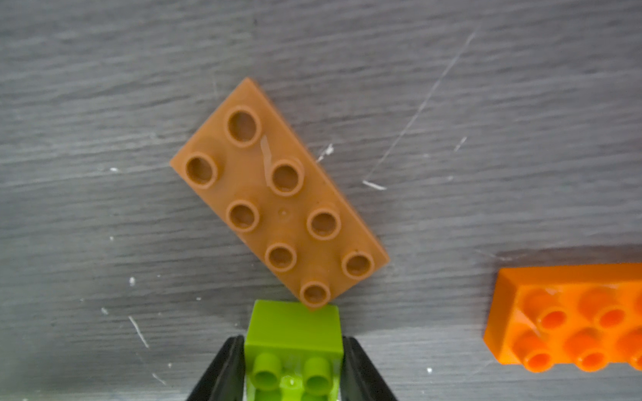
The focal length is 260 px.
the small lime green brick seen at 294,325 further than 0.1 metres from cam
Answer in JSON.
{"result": false}
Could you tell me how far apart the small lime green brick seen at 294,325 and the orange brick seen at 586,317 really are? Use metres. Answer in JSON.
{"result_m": 0.090}
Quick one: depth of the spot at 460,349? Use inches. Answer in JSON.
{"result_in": 4.0}
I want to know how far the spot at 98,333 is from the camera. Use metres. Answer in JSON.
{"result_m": 0.101}
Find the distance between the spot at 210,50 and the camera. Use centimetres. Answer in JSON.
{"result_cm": 6.6}
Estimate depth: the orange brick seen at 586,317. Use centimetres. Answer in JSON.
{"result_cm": 8.6}
